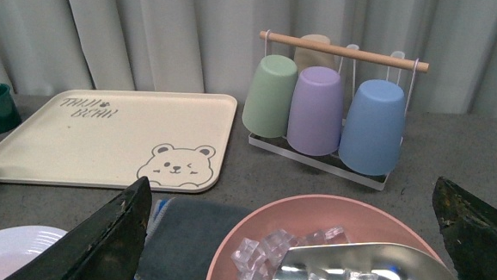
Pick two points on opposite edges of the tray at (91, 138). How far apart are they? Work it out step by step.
Physical size: about 38.9 cm
Edges: (6, 137), (226, 144)
Size in pixels = sqrt((226 - 6)^2 + (144 - 137)^2) = 220 px
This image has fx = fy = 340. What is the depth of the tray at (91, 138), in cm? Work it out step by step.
Distance = focal length * physical size / size in pixels = 340 * 38.9 / 220 = 60.1 cm
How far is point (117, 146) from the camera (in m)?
0.57
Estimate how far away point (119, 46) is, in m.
0.66
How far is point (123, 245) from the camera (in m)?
0.08
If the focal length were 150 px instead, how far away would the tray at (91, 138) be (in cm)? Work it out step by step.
Distance = focal length * physical size / size in pixels = 150 * 38.9 / 220 = 26.5 cm
